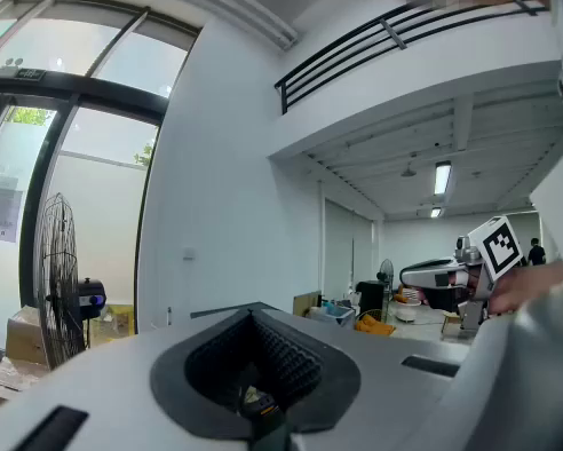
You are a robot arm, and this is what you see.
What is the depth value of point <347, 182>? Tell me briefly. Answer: It's roughly 3.51 m from the lens.
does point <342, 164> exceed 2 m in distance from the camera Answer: yep
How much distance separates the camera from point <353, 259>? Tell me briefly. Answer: Roughly 4.26 m.
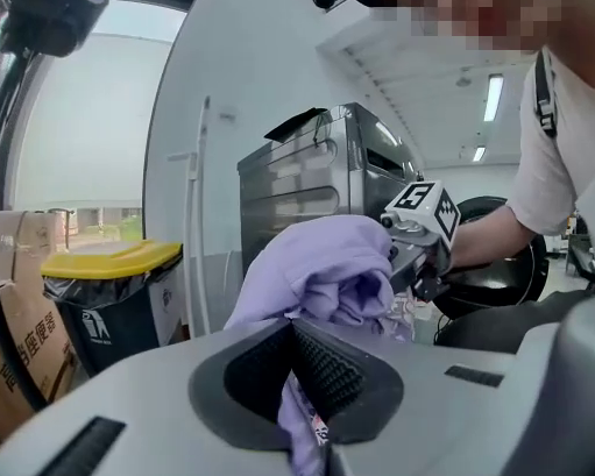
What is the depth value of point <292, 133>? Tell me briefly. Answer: It's roughly 0.38 m from the lens.
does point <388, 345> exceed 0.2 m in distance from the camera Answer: nope
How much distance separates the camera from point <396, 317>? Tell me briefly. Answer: Roughly 0.17 m.
